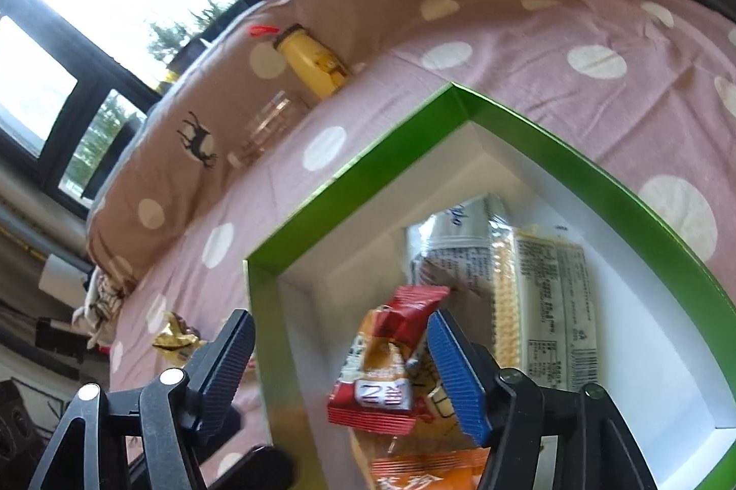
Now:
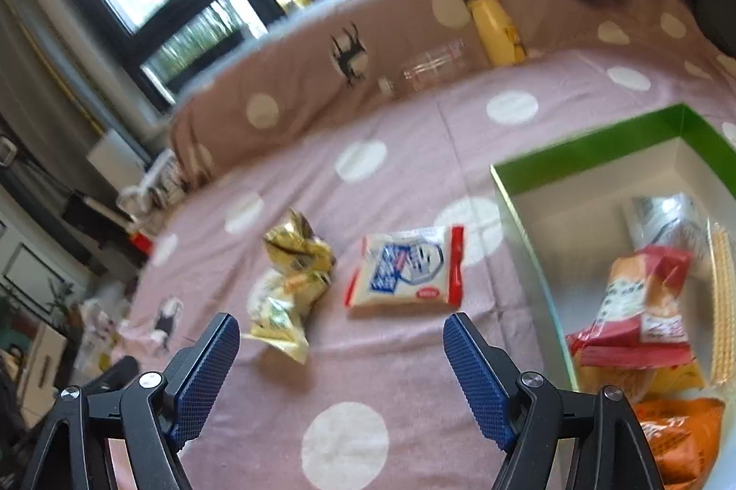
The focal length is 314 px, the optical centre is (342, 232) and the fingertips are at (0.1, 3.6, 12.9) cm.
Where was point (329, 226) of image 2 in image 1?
[203, 313]
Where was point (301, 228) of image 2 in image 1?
[178, 325]
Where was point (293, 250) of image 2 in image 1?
[173, 347]
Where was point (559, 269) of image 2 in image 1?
[339, 328]
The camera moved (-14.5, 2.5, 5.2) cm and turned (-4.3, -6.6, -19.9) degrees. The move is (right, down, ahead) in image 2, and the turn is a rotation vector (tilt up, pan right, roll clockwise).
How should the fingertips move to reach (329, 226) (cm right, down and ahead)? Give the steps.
Match in image 1: (203, 313)
Lens distortion: too large to triangulate
Depth ≈ 34.7 cm
Right of the camera ≈ -1.5 cm
Down from the camera ≈ -0.8 cm
Offset = (right, down, depth) - fingertips = (-1.5, -0.8, 34.7) - (0.1, 3.6, 12.9) = (-1.6, -4.4, 21.8) cm
Between the fingers? no
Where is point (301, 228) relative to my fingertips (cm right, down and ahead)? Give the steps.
Match in image 1: (178, 325)
Lens distortion: too large to triangulate
Depth ≈ 30.9 cm
Right of the camera = (x - centre x) × depth / focal length = (301 - 342) × 30.9 / 314 = -4.0 cm
Down from the camera = (y - centre y) × depth / focal length = (228 - 232) × 30.9 / 314 = -0.4 cm
Offset = (right, down, depth) - fingertips = (-4.0, -0.4, 30.9) - (0.1, 3.6, 12.9) = (-4.1, -4.0, 18.0) cm
Between the fingers? no
